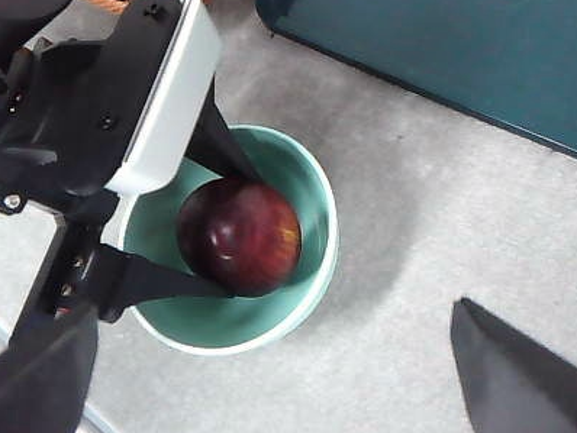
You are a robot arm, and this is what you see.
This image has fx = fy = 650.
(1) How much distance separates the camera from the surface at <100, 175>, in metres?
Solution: That's 0.207 m.
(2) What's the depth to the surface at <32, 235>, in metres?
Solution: Approximately 0.442 m.
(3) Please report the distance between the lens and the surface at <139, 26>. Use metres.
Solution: Around 0.218 m.
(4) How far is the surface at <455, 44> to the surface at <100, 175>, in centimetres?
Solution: Looks like 24.8 cm.
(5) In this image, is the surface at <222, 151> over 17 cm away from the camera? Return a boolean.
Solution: True
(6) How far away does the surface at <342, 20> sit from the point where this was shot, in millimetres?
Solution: Roughly 410 mm from the viewpoint.
